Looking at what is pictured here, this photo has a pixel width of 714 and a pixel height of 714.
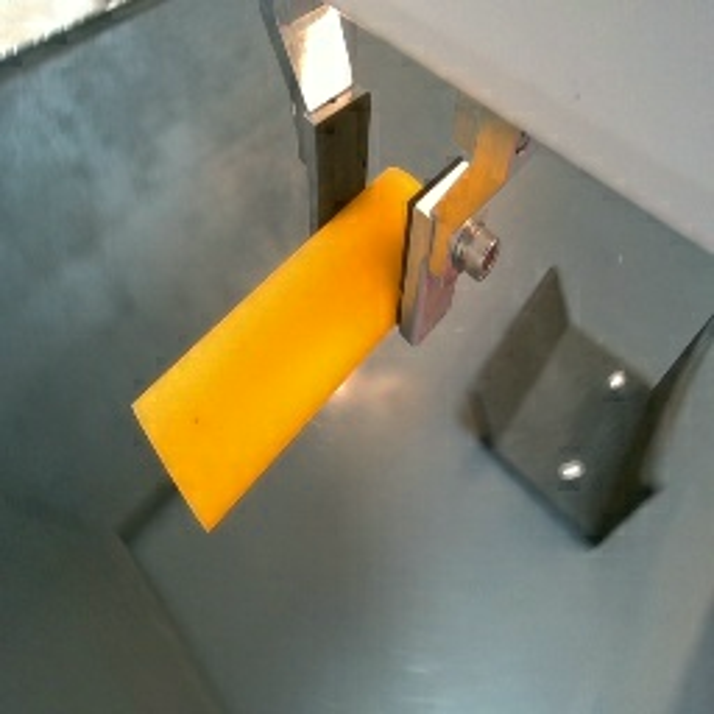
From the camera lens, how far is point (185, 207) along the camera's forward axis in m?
0.295

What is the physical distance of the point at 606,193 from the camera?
1.456 feet

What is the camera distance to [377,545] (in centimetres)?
28.1

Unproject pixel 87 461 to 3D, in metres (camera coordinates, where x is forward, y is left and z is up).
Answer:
(0.261, 0.157, -0.046)

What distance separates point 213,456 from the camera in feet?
0.370

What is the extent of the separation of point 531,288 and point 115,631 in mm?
358

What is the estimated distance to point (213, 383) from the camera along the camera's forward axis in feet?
0.382

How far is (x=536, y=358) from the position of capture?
0.330 meters

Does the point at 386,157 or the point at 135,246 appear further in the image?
the point at 386,157

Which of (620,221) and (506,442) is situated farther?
(620,221)

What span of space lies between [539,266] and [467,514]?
0.200m

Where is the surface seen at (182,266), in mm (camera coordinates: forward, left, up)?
(293, 112, 47)

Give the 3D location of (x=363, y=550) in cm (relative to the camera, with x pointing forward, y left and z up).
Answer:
(27.9, -1.0, -9.1)

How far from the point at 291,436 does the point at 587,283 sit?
0.353 m

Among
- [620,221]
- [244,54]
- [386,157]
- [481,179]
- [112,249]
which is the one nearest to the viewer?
[481,179]

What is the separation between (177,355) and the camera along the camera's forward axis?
0.952ft

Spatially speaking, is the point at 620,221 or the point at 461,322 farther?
the point at 620,221

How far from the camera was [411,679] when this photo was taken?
24.7cm

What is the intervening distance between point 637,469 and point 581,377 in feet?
0.284

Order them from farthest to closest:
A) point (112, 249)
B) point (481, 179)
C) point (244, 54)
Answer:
point (244, 54)
point (112, 249)
point (481, 179)

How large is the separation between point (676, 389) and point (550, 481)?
0.284ft

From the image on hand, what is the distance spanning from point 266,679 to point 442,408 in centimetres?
17.9

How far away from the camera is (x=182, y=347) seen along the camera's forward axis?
29.2 centimetres
